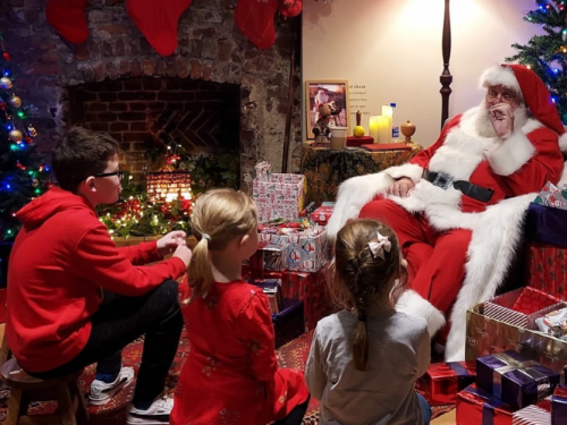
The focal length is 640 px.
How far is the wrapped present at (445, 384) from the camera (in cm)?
234.8
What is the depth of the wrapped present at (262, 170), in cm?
350.2
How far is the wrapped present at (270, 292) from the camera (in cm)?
277.7
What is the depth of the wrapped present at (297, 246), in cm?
298.2
